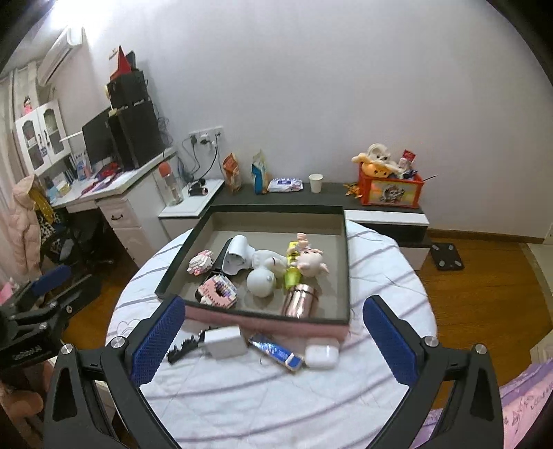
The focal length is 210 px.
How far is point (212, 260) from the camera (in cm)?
39.5
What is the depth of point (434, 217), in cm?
119.5
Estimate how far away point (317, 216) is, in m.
0.409
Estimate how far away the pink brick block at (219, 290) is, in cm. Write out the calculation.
Physical size ≈ 5.8 cm
Edge pixels: (198, 286), (236, 294)
Size in the image = √((236 − 198)² + (294 − 286)²) = 39 px
Distance from the camera = focal length × physical size ÷ size in the image = 210 × 5.8 ÷ 39 = 31.2 cm
